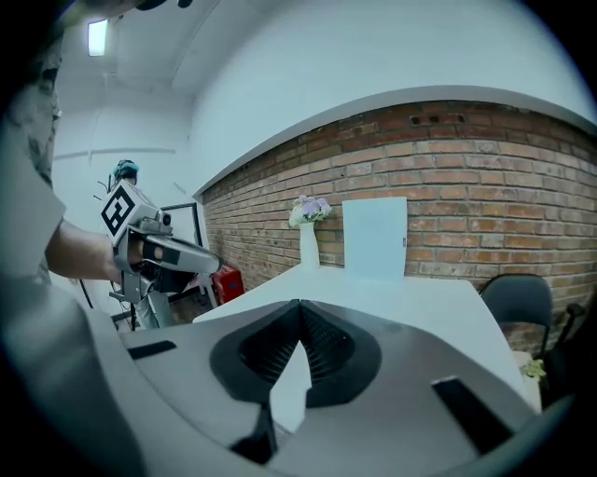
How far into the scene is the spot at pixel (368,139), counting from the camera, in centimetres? about 50.2 centimetres
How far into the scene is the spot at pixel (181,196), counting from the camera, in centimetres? about 166.3 centimetres
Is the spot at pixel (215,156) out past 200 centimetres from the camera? nope
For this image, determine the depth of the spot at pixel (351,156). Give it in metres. about 0.565 metres
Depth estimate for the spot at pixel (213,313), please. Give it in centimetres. about 39.2 centimetres
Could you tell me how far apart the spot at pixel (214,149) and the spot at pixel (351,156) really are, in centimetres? about 118.7 centimetres
